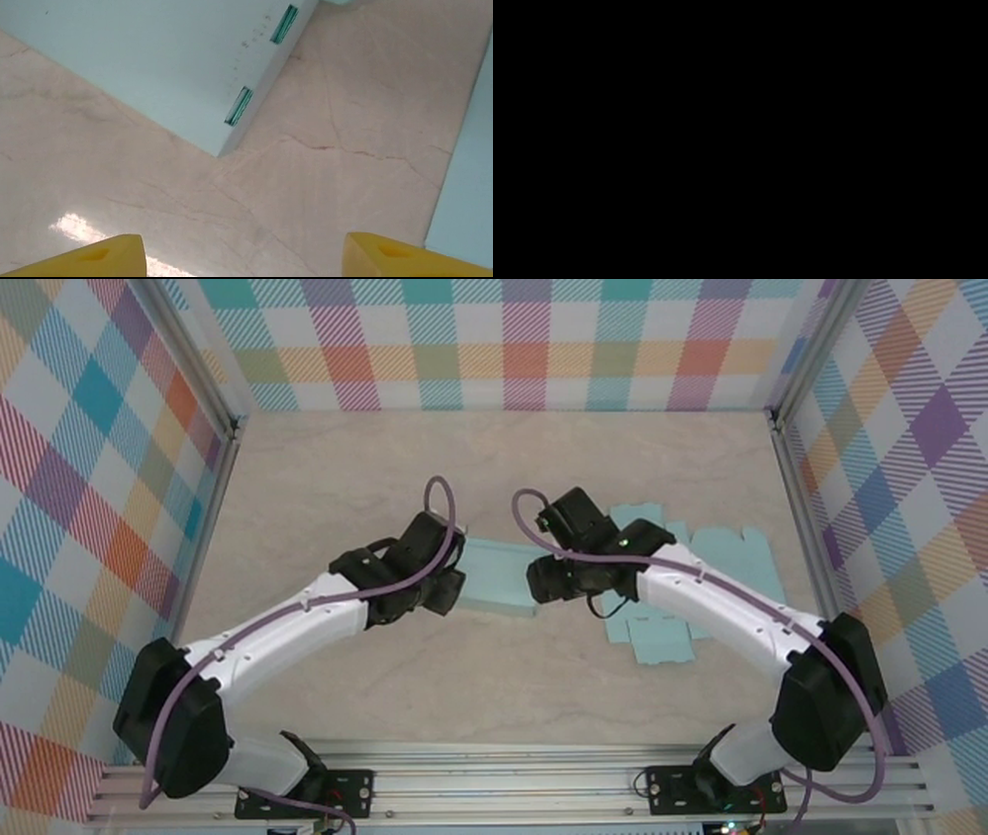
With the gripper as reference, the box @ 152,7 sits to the left.
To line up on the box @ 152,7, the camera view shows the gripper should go up.
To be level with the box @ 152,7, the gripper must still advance 5.0 inches.
